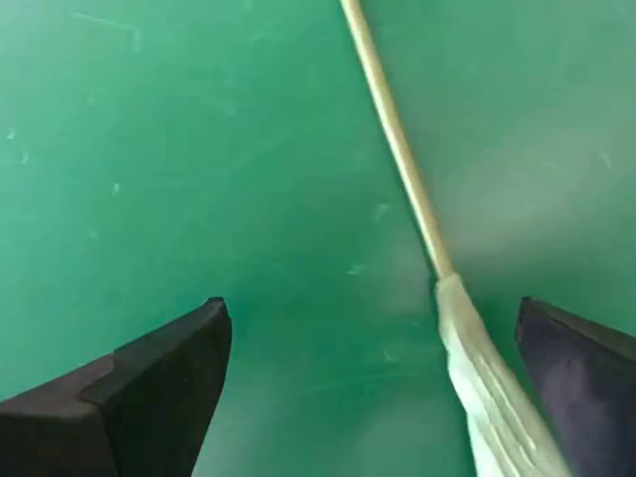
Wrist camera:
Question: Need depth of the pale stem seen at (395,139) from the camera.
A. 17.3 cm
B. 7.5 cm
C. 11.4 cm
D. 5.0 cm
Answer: C

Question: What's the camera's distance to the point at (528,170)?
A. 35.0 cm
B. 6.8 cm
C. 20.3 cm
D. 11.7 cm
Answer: D

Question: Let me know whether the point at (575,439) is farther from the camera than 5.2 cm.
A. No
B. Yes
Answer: B

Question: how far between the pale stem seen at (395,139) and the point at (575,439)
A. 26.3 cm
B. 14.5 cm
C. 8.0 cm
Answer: C

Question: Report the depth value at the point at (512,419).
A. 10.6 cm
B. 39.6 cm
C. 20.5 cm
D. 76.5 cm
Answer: A

